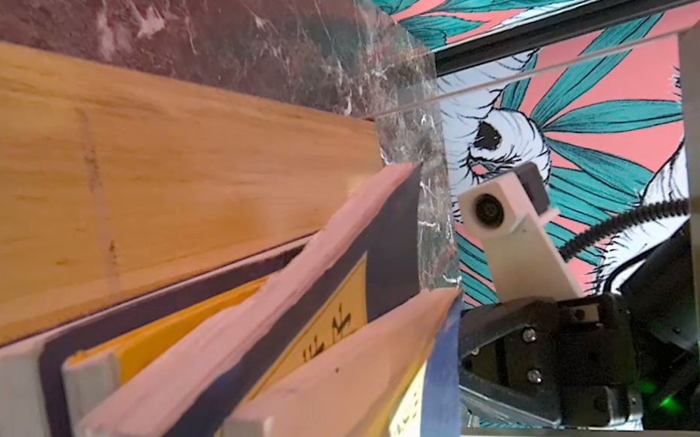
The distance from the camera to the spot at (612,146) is 0.758 m.
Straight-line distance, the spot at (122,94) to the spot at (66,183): 0.033 m.
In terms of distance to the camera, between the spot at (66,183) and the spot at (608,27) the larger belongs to the spot at (608,27).
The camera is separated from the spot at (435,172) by 0.679 m.
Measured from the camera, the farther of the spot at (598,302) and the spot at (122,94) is the spot at (598,302).
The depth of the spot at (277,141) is 0.218 m.
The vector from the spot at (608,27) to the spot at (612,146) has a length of 0.141 m.
